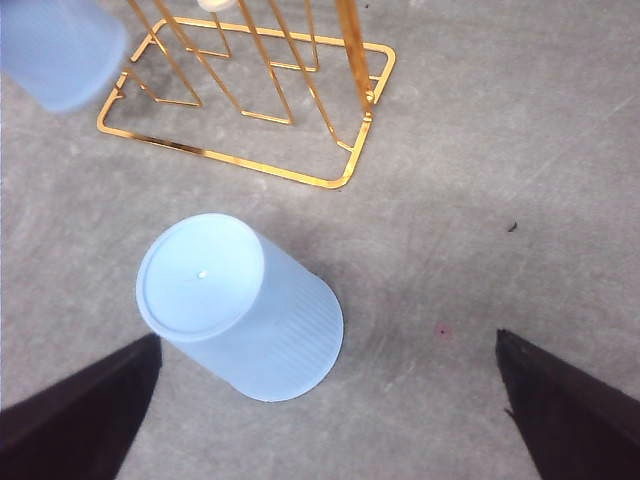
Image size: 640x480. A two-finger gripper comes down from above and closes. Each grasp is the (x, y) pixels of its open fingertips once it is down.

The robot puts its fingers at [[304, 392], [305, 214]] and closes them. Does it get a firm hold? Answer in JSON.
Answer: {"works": false, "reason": "slips"}

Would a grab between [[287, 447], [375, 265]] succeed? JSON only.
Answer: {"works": false, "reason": "misses"}

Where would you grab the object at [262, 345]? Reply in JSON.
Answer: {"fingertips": [[183, 381], [293, 234]]}

